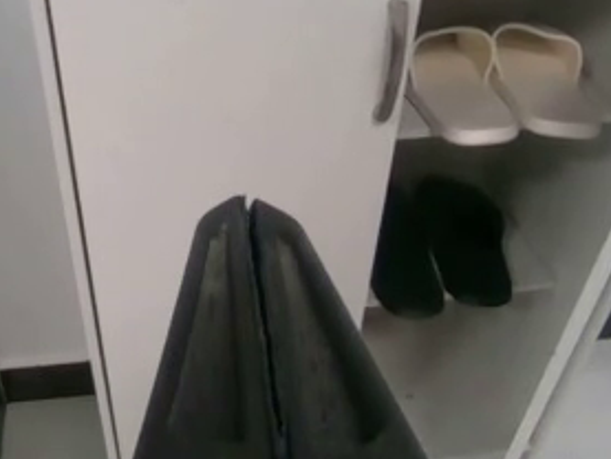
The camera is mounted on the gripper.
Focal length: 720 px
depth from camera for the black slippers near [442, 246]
86.0 cm
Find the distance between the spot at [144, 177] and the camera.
56.2 cm
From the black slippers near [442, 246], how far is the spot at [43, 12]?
54.6 cm
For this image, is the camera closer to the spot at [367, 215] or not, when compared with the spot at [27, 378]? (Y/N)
Y
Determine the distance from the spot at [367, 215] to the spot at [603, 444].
71.7 cm
